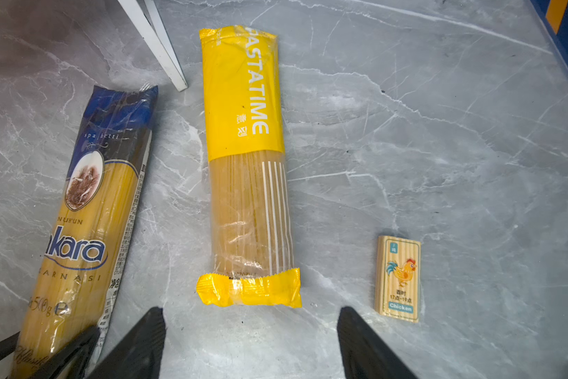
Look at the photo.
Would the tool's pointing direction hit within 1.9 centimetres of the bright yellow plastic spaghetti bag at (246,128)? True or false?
False
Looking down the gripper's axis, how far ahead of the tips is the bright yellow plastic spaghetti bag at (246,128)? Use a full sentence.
The fingertips would draw level with the bright yellow plastic spaghetti bag at (246,128) after a forward move of 15.8 centimetres.
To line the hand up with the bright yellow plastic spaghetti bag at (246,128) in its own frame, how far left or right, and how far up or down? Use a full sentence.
To center the bright yellow plastic spaghetti bag at (246,128) on the tool axis, the gripper moves 0.5 centimetres to the left and 3.3 centimetres up.
